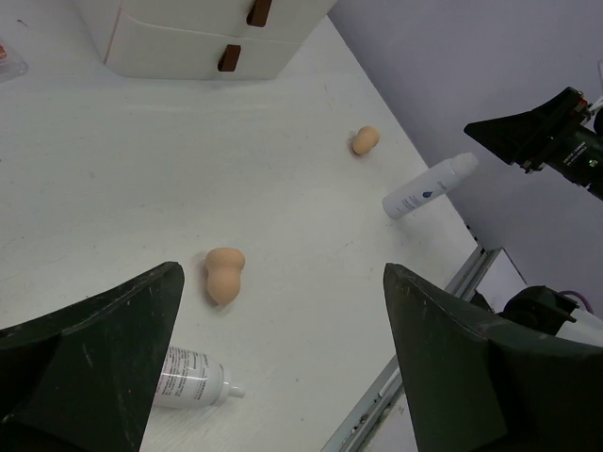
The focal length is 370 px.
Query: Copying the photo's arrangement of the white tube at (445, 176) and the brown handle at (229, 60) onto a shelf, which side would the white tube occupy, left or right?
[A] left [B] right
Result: [B] right
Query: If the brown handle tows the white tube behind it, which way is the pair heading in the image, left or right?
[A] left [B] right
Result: [A] left
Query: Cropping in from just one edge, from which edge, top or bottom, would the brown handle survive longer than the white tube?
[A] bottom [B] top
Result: [A] bottom
